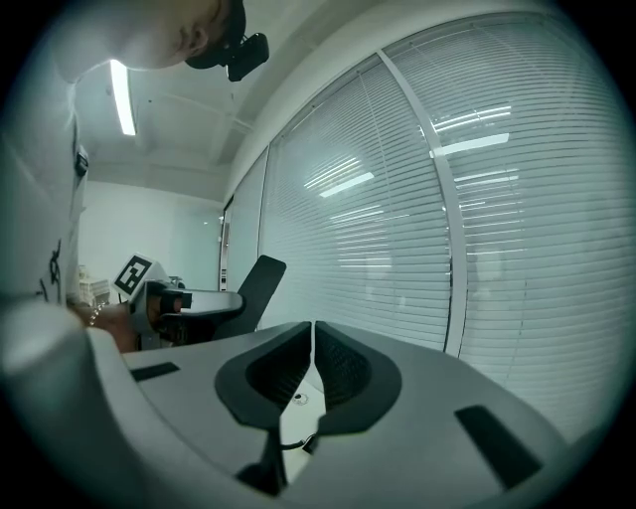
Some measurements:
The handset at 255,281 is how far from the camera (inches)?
About 7.8 in

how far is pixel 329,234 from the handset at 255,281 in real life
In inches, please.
About 15.0 in

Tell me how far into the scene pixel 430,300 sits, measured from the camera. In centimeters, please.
About 30.0 cm

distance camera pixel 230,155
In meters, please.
About 2.174 m

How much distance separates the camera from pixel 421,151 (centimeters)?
About 31.4 cm

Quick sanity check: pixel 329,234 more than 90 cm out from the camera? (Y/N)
N

